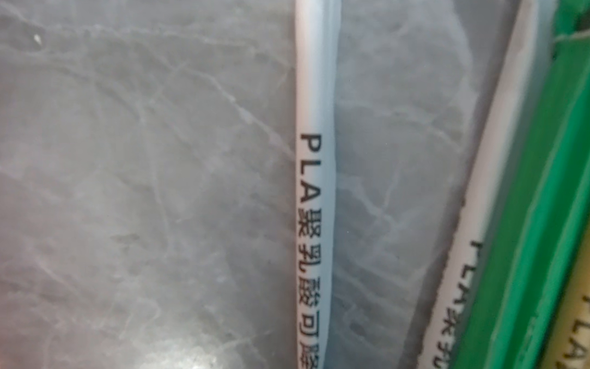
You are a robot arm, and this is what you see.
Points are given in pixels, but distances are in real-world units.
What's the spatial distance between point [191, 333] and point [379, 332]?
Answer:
roughly 4.8 centimetres
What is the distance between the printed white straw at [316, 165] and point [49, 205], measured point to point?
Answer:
Just about 6.6 centimetres.
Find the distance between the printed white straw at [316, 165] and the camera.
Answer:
The printed white straw at [316, 165] sits about 8.5 centimetres away.
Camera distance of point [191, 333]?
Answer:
9.4 centimetres, roughly.
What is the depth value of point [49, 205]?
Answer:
The depth is 9.3 centimetres.
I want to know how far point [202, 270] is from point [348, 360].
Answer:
It comes to 4.3 centimetres.
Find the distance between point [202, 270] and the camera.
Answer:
The camera is 9.2 centimetres from point [202, 270].
